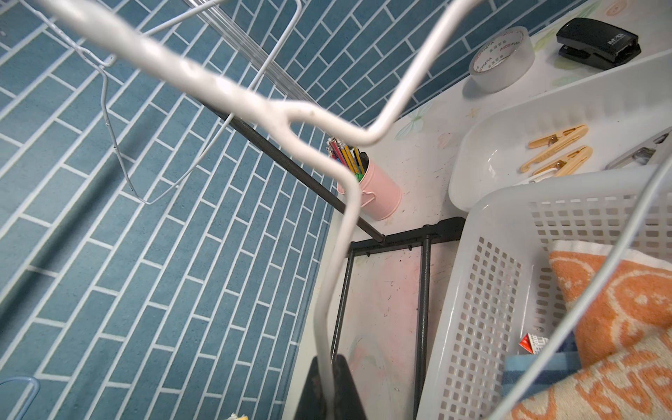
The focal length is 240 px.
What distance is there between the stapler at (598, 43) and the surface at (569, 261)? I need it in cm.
The Euclidean distance from the stapler at (598, 43) to the surface at (569, 261) measures 30.8 centimeters.
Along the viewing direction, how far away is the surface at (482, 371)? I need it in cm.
The surface at (482, 371) has a depth from the camera of 24.6 centimeters.
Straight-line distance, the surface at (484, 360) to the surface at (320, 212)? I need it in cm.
The actual distance between the surface at (484, 360) and the surface at (320, 212) is close to 53.3 centimeters.
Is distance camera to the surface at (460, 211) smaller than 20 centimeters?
No
